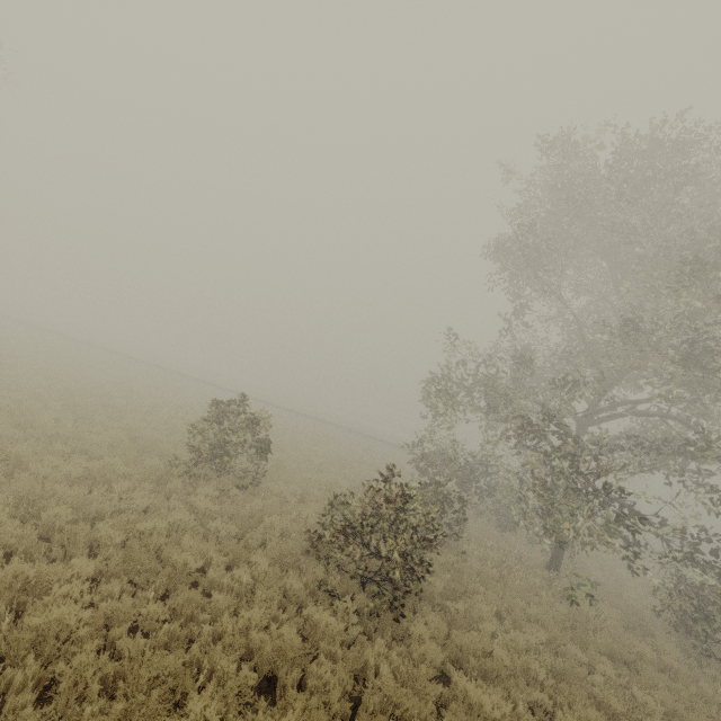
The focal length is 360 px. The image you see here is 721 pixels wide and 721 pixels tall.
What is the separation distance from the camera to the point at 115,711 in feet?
13.4

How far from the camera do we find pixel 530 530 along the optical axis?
11.9m

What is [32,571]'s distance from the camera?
5.50m

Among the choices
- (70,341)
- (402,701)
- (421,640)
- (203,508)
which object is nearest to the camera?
(402,701)

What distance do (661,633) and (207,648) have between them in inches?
577

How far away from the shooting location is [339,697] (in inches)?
220

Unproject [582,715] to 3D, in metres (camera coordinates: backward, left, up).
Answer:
(-6.70, -4.13, -6.60)

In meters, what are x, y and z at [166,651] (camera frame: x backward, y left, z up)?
(-5.42, 2.92, -4.38)

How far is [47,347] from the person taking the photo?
27.1 m

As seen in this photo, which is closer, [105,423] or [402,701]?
[402,701]

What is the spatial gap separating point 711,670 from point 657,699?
4.52m

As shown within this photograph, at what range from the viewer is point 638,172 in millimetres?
13320

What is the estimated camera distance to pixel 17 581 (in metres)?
5.88

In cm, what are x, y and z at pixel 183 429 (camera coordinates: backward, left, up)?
(-1697, 835, -326)

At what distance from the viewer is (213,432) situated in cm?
1207

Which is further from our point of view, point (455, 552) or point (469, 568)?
point (455, 552)

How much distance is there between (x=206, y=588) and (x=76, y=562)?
2386mm

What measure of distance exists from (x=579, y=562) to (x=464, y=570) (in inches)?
419

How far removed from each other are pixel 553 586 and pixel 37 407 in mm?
19806

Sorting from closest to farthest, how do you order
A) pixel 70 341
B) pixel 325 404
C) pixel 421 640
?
pixel 421 640
pixel 70 341
pixel 325 404

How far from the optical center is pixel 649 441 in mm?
11008

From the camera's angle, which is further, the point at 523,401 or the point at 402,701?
the point at 523,401
